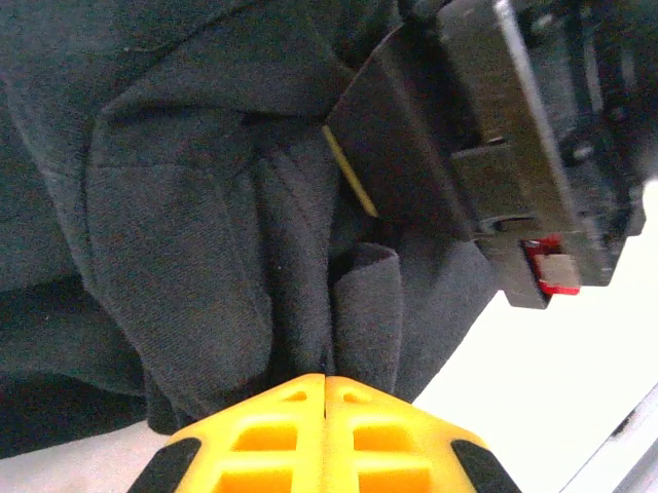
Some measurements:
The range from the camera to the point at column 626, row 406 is 16.9 centimetres.
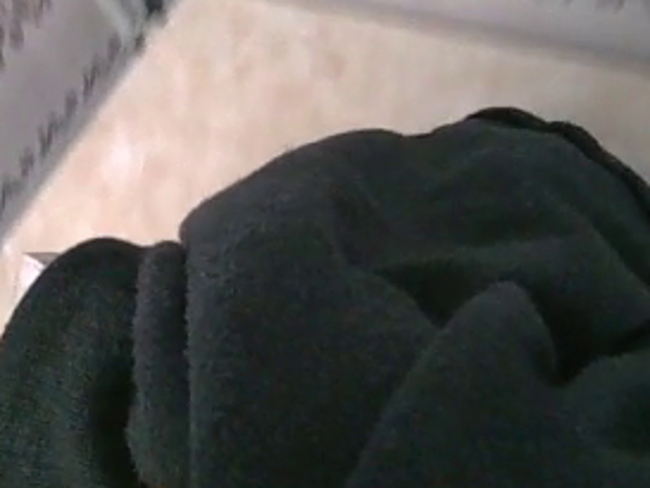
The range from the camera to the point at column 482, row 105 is 53.3 centimetres.
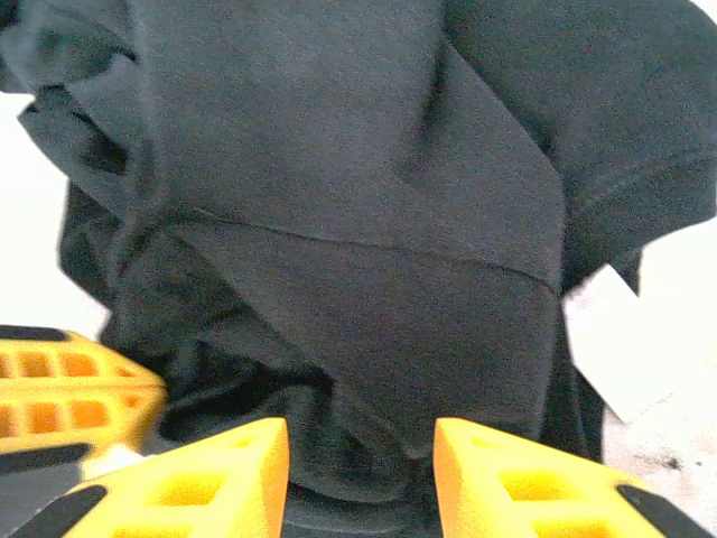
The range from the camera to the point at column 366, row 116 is 12.3 centimetres.
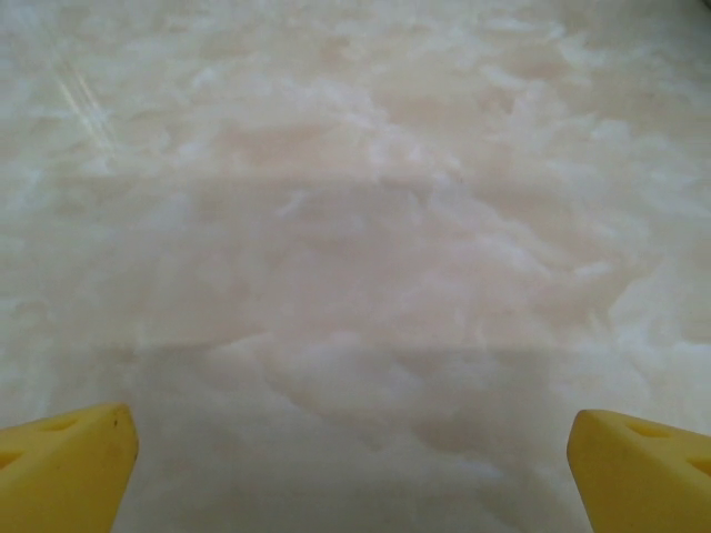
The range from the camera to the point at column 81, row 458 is 7.7 centimetres.
